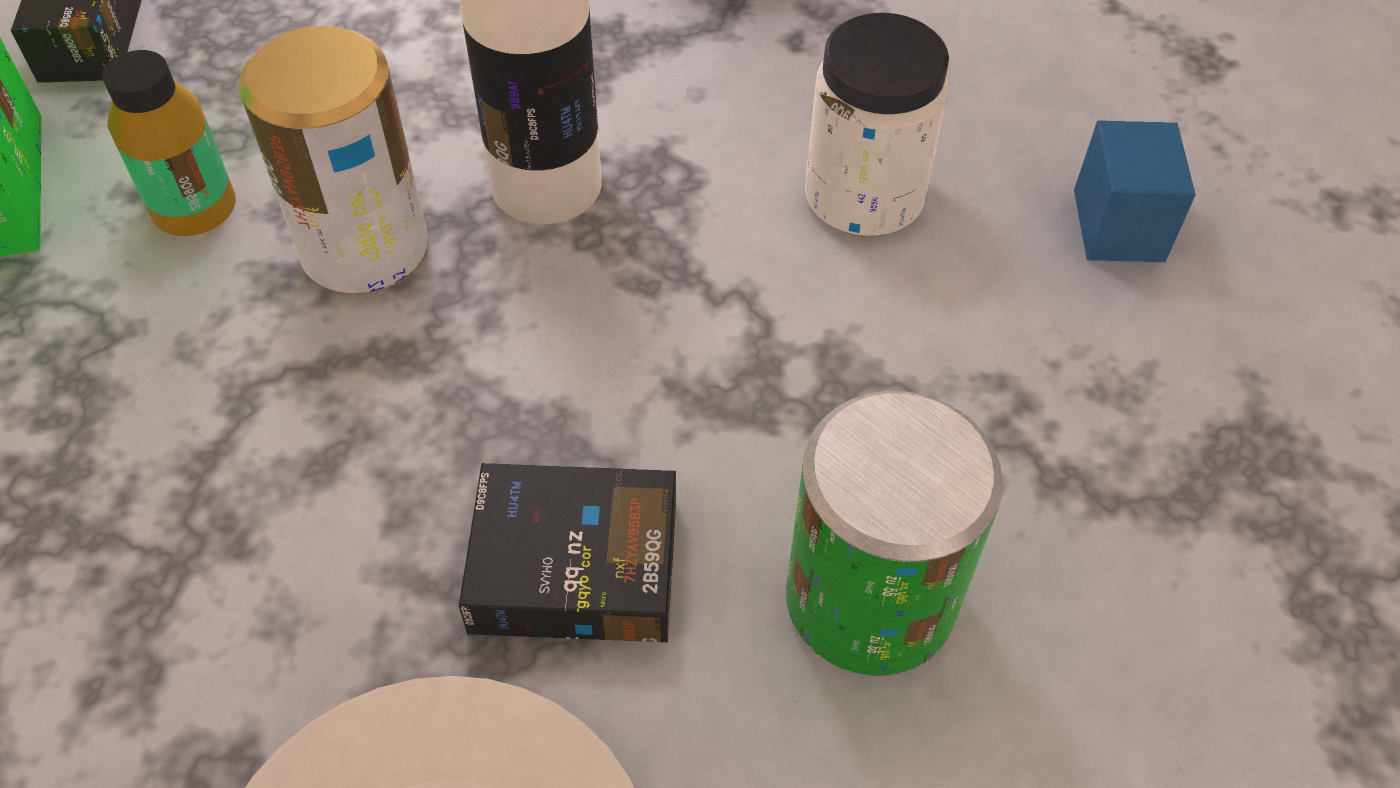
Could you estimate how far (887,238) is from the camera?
2.310 ft

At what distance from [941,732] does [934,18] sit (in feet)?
1.474

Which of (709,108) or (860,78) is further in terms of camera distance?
(709,108)

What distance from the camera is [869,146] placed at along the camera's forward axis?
64.6cm

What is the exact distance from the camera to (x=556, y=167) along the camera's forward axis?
0.676 m

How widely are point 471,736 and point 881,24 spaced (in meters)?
0.381

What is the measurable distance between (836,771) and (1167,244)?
12.88 inches

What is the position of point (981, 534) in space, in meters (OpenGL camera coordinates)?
(0.101, -0.051, -0.482)

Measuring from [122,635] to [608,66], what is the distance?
40.9cm

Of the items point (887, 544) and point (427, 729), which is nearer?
point (887, 544)

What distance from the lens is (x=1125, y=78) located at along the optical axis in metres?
0.777

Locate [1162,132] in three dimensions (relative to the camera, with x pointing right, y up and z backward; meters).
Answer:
(0.234, 0.132, -0.676)

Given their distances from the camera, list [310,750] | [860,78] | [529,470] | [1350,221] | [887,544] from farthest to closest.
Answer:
[1350,221] → [860,78] → [529,470] → [310,750] → [887,544]

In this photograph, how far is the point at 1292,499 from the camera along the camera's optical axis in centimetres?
61.4

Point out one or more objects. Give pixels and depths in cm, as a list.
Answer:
- can (889,530): 47.7 cm
- block (1133,191): 65.3 cm

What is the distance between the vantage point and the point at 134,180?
2.216 ft

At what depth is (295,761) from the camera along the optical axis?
520 millimetres

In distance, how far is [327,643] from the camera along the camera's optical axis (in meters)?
0.569
